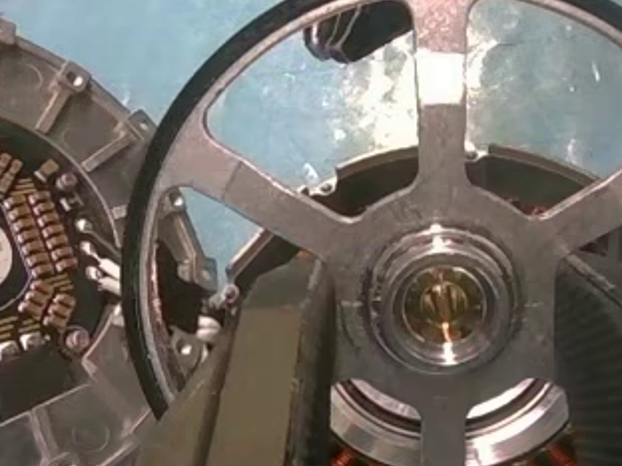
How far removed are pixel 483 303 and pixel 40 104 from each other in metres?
0.103

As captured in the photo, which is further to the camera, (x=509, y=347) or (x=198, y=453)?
(x=509, y=347)

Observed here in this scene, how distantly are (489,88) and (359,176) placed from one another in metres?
0.109

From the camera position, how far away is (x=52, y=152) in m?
0.156

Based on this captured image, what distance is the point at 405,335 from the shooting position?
0.318 ft

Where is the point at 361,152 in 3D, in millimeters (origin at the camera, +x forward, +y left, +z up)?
(234, -16, 24)

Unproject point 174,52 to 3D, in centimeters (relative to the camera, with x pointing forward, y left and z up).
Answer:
(28.8, 5.0, 6.6)

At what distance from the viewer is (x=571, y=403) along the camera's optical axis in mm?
89

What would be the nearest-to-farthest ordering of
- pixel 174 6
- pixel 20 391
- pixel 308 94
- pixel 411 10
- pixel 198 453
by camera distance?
pixel 198 453
pixel 411 10
pixel 20 391
pixel 308 94
pixel 174 6

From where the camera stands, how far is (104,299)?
15.2 centimetres

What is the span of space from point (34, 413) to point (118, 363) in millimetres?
17

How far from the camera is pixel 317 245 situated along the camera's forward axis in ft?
0.319

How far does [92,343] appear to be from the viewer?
14.7 cm

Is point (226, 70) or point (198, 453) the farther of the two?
point (226, 70)

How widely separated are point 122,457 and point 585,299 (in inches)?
3.63

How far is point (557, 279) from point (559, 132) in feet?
0.475

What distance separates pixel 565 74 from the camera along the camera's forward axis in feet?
0.793

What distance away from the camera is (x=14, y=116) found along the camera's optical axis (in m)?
0.153

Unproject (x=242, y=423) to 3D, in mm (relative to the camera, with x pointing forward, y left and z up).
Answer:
(66, 6, -16)

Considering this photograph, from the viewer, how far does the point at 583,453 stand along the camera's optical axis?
0.084 meters

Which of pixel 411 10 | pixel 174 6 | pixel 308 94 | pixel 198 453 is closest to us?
pixel 198 453

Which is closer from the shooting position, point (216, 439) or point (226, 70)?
point (216, 439)
